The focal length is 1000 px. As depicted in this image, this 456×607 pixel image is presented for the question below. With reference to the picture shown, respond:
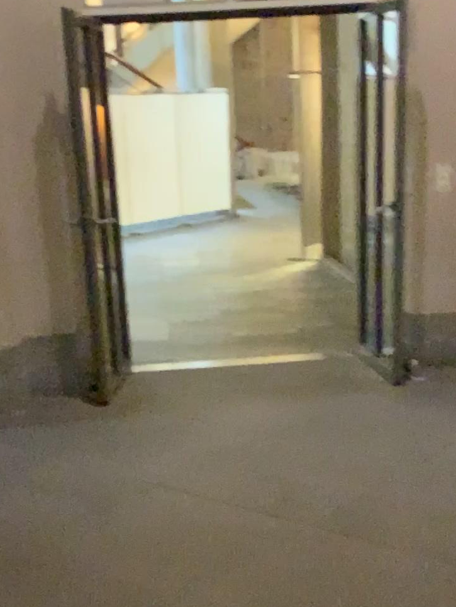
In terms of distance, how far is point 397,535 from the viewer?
372cm

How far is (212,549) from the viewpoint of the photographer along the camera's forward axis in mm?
3667

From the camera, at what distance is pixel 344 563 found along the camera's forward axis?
350 centimetres

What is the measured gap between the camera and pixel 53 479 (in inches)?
177
